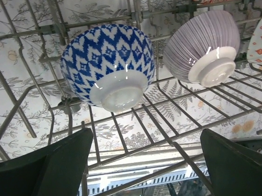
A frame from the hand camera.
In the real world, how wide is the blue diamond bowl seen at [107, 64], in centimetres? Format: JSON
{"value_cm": 9.5}
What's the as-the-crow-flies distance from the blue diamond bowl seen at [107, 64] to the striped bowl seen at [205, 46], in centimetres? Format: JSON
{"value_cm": 11.4}
